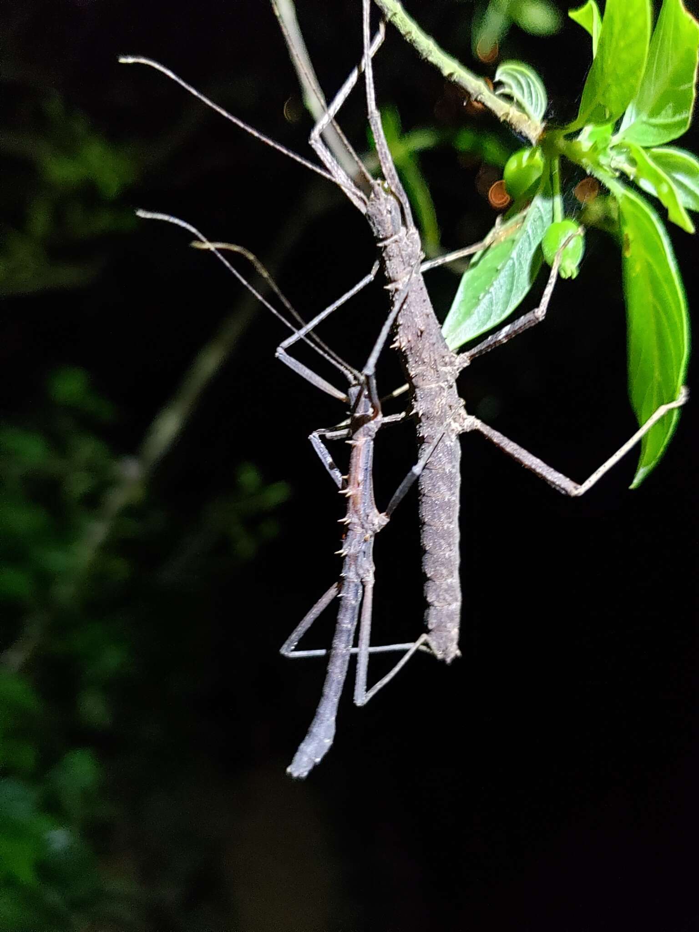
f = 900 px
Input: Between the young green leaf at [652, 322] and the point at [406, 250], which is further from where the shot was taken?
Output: The point at [406, 250]
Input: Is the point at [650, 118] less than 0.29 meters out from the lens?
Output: Yes
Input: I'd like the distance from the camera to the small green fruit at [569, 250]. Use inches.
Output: Approximately 4.9 inches
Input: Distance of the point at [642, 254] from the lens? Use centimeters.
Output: Approximately 11.8 centimeters
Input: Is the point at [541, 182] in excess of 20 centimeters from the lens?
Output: No
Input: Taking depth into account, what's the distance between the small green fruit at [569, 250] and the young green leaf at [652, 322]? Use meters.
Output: Approximately 0.016 meters
